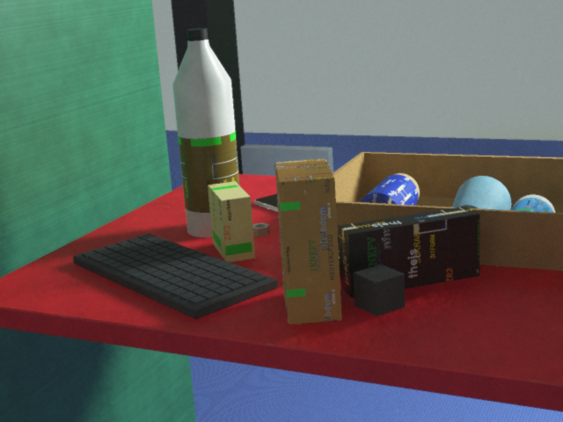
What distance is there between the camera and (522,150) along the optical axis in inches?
208.79

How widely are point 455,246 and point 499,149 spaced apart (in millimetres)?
4444

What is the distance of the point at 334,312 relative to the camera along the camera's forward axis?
1.00 meters

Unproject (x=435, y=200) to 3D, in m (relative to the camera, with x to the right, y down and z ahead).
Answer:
(0.254, -0.017, 1.433)

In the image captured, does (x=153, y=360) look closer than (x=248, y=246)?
No

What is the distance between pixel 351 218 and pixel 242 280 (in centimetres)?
19.3

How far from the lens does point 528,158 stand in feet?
4.51

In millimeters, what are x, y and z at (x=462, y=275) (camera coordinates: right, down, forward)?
(229, 82, 1100)

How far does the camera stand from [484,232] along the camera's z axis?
113.3cm

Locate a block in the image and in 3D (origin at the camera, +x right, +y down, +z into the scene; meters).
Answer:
(379, 289), at (0.113, 0.091, 1.001)

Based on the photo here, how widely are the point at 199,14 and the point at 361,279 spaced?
2933 mm

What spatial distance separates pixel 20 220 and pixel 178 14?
2568mm

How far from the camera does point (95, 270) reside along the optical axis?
3.953 feet

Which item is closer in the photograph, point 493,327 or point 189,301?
point 493,327

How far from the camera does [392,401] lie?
249.3 centimetres

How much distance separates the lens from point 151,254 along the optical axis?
4.010 feet

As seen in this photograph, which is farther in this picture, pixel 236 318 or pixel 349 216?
pixel 349 216

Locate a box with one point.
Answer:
(231, 221)

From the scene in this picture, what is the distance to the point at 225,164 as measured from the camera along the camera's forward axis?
4.301 feet
